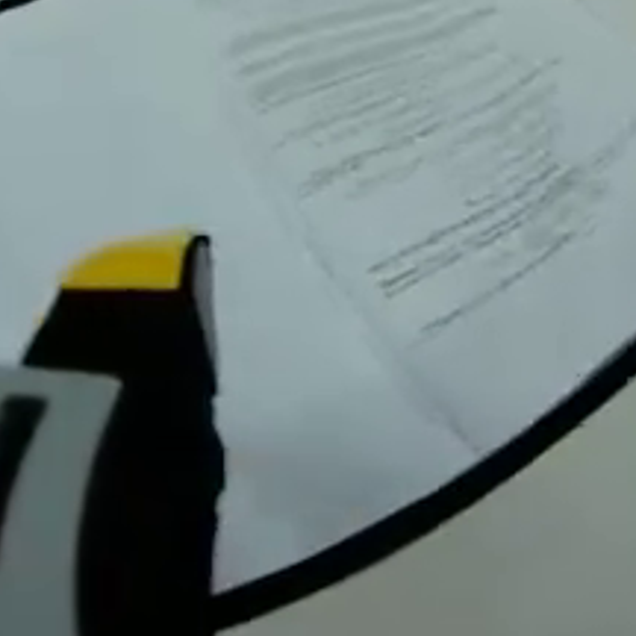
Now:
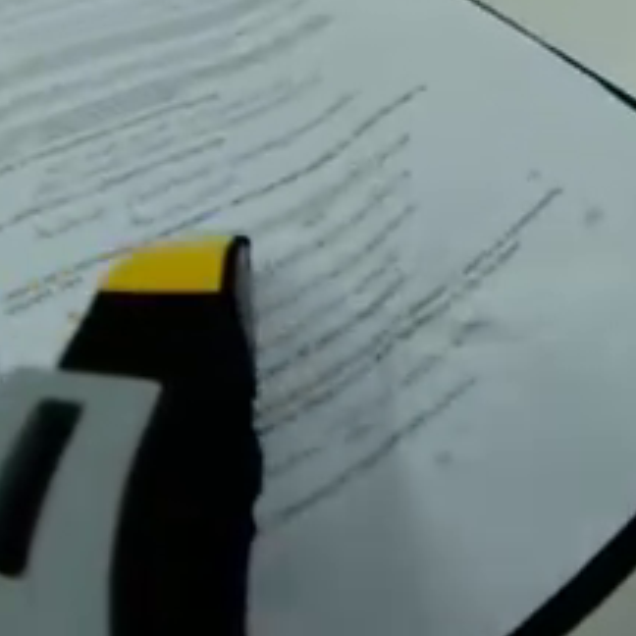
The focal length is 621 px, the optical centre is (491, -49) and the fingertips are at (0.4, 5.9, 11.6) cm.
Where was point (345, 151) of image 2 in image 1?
[514, 94]
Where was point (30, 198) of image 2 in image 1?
[306, 121]
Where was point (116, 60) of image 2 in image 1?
[342, 29]
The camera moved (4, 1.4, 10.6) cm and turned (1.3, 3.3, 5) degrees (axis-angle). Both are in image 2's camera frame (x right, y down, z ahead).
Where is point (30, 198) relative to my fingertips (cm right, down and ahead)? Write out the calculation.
In image 1: (306, 121)
Lens distortion: too large to triangulate
Depth ~ 12.1 cm
Right of the camera ~ -12.2 cm
Down from the camera ~ 6.6 cm
From the fingertips = (right, down, depth) - fingertips = (-12.2, 6.6, 12.1) - (0.4, 5.9, 11.6) = (-12.6, 0.7, 0.5) cm
Between the fingers? no
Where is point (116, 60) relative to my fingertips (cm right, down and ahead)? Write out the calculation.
In image 1: (342, 29)
Lens distortion: too large to triangulate
Depth ~ 17.3 cm
Right of the camera ~ -12.2 cm
Down from the camera ~ 3.5 cm
From the fingertips = (right, down, depth) - fingertips = (-12.2, 3.5, 17.3) - (0.4, 5.9, 11.6) = (-12.6, -2.4, 5.7) cm
Between the fingers? no
